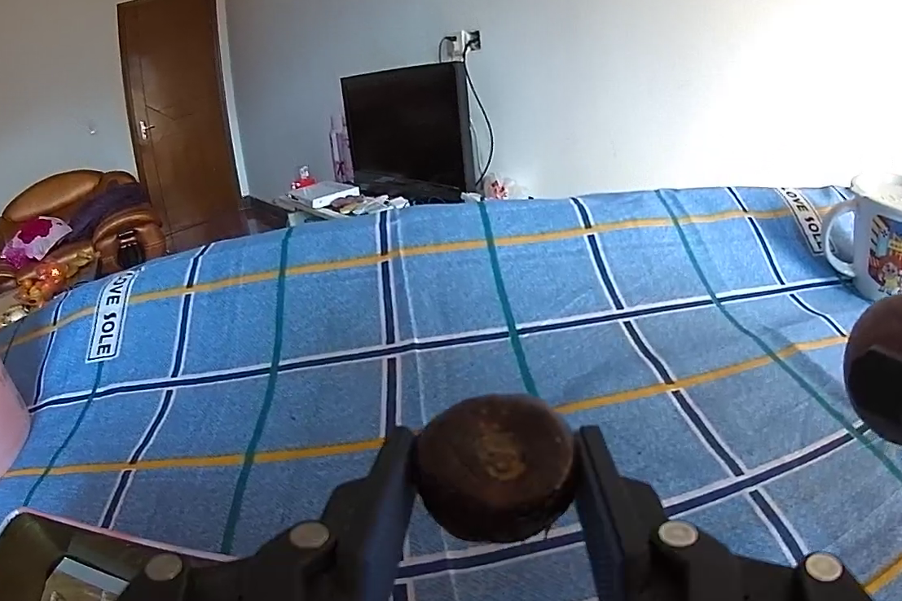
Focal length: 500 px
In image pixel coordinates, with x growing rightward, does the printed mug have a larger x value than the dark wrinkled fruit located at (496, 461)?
yes
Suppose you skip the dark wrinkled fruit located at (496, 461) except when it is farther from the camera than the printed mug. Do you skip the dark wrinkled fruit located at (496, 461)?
yes
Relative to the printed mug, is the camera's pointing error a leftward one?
yes
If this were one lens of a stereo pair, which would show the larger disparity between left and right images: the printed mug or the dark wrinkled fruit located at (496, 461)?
the dark wrinkled fruit
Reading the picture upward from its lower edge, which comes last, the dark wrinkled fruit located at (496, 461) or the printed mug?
the printed mug
